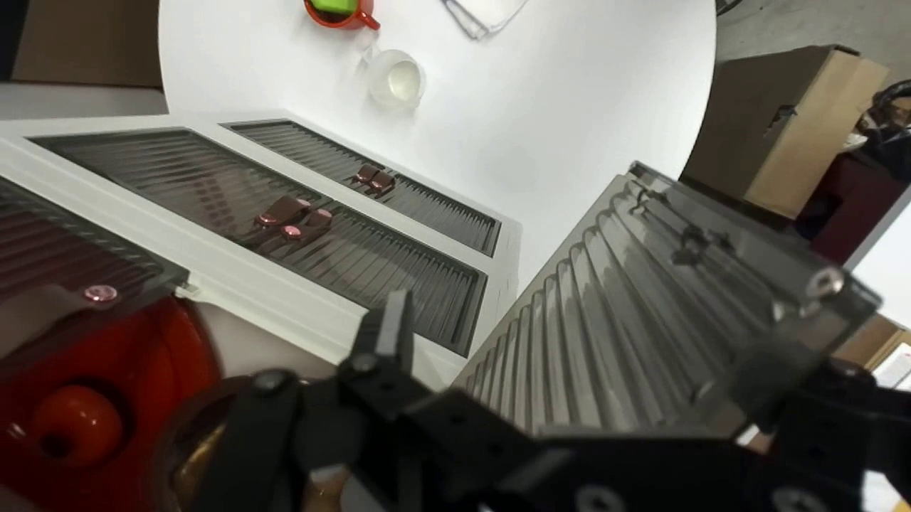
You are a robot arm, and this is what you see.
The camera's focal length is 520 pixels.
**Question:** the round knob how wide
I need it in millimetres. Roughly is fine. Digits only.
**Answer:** 65

